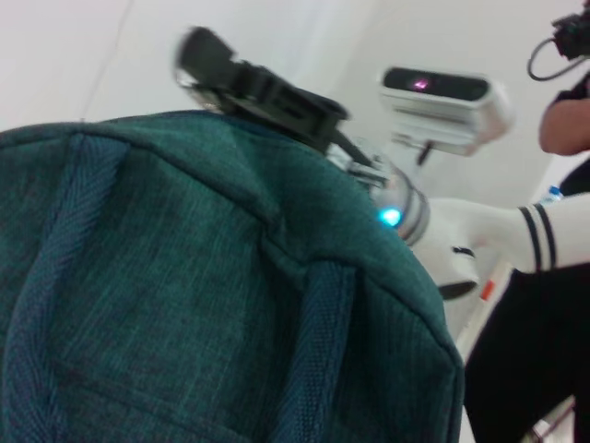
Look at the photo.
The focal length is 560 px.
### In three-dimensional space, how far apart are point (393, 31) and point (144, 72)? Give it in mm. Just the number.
1005

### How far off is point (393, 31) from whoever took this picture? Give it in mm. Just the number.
1558

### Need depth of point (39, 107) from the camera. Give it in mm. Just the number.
591

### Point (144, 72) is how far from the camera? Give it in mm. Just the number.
737

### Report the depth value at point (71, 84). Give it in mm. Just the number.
619

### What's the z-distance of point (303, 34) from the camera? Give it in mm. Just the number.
1216

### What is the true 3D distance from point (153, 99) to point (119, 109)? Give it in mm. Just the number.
74

